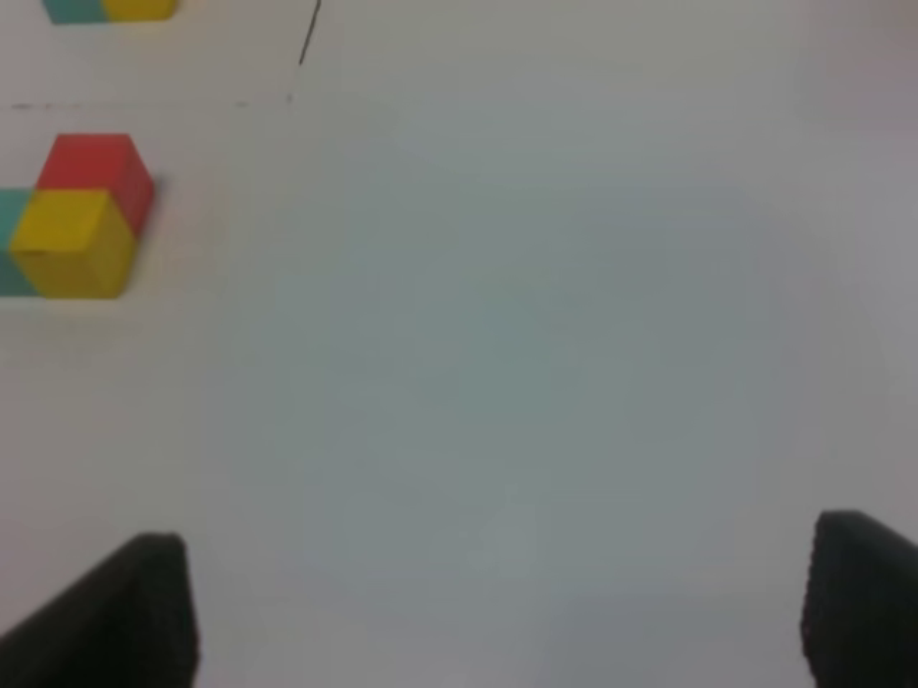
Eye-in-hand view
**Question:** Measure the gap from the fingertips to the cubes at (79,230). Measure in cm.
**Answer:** 37.3 centimetres in a straight line.

